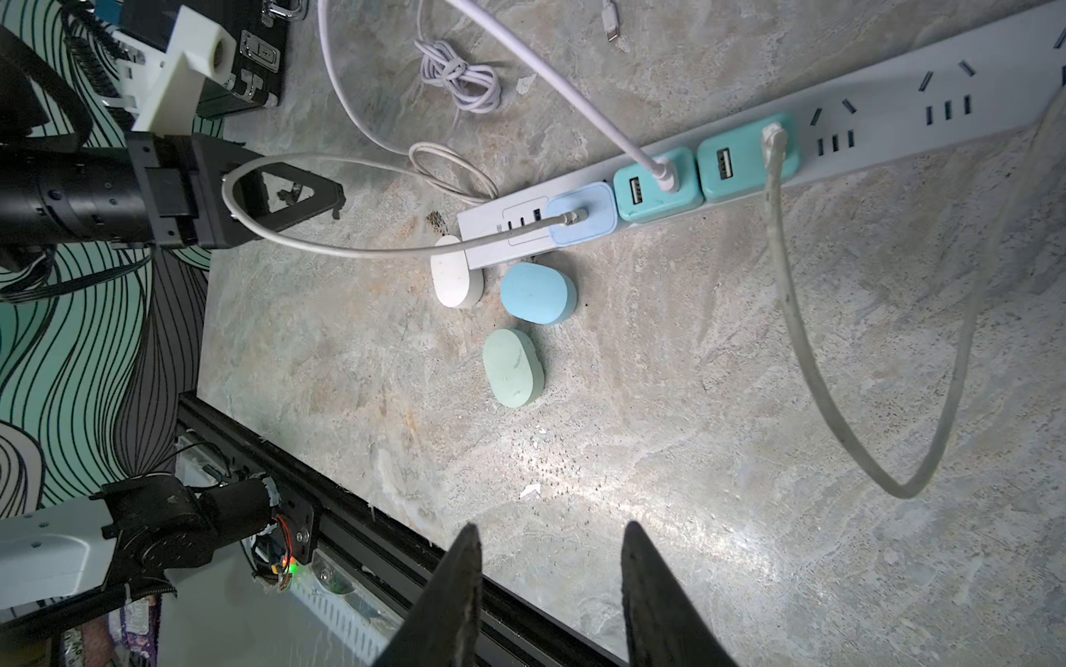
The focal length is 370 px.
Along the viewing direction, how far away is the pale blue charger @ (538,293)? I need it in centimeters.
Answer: 27.7 centimeters
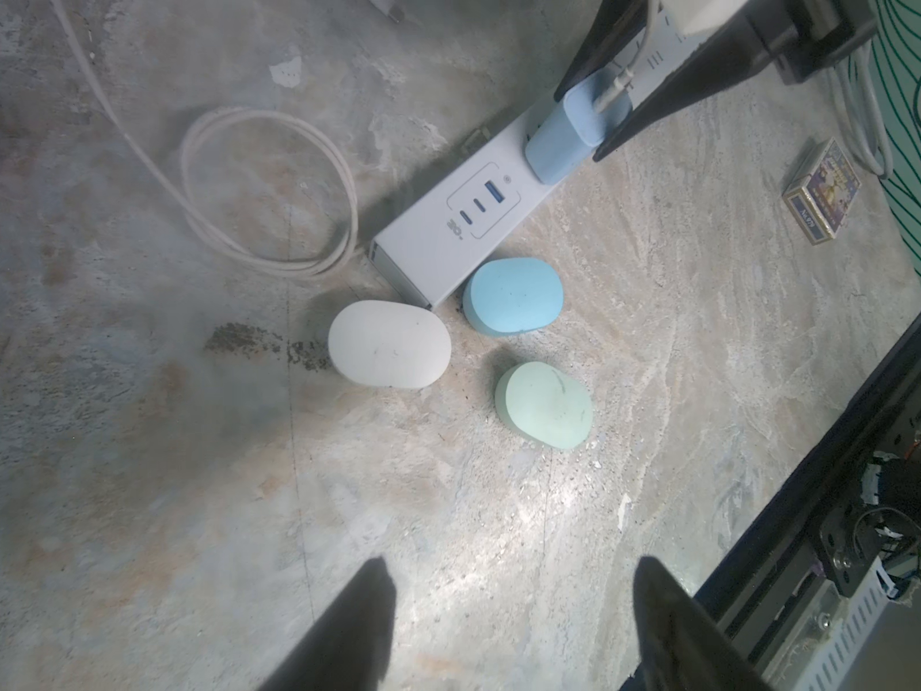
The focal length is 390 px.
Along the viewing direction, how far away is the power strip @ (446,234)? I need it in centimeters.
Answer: 20.2 centimeters
